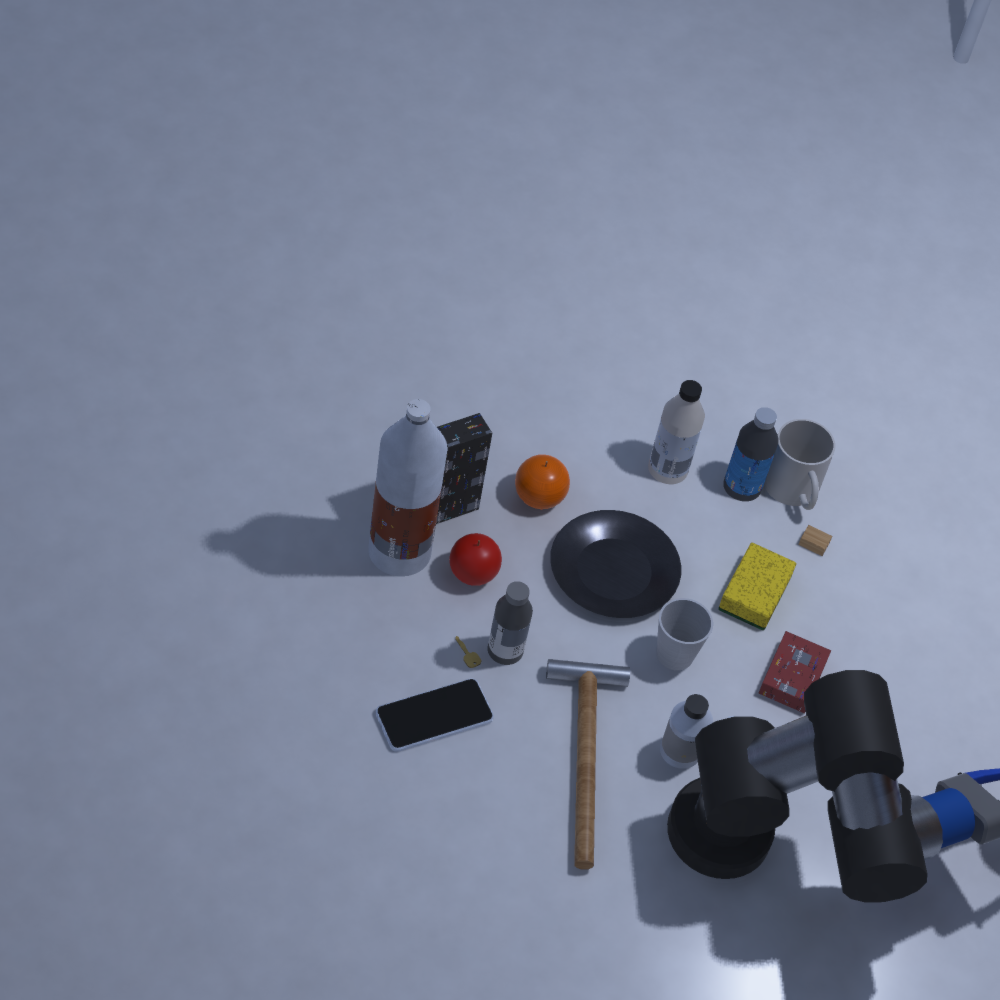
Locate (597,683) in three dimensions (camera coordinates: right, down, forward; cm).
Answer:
(13.1, 24.6, 283.8)

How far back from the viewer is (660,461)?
304.0cm

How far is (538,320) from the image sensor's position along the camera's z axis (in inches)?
127.35

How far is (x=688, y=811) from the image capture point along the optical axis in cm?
270.5

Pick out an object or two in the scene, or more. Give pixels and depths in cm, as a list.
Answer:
- cup (682, 632): 289.1 cm
- block (815, 540): 301.6 cm

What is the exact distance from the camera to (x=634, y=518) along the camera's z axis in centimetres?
300.3

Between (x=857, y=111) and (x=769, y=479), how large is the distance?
86.3 centimetres

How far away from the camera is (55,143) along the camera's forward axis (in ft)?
10.971

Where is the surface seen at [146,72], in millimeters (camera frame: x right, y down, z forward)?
(-578, -699, 3466)

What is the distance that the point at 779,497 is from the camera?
306.7cm

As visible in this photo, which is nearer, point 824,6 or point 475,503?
point 475,503

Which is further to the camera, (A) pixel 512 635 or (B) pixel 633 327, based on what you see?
(B) pixel 633 327

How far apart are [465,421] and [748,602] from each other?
0.463 meters

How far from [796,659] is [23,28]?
1.669 metres

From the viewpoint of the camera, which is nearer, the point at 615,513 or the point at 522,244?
the point at 615,513

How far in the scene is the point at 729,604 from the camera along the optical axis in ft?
9.592

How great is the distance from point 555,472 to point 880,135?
1013 millimetres

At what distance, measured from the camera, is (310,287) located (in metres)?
3.222
